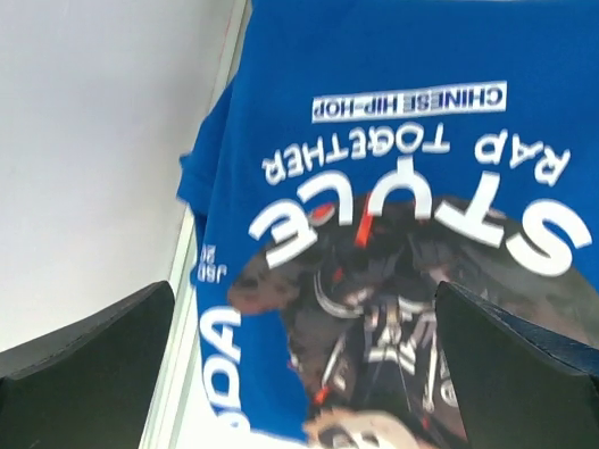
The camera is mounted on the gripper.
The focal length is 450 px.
- Answer this for the image: point (19, 49) closer to the camera than point (126, 399)?
- No
- Is distance camera to point (1, 272) smaller than 30 centimetres?
- Yes
- Which of these is closer to the viewer: point (476, 429) or point (261, 65)?
- Of the two, point (476, 429) and point (261, 65), the one nearest the camera is point (476, 429).
- How far from the camera would you say point (341, 167) is? (Unit: cm)
- From the lens, point (341, 167) is about 25.9 centimetres away.
- depth from camera for point (67, 40)
(Unit: cm)
- The z-distance from the camera to point (67, 40) is 22.0 centimetres.
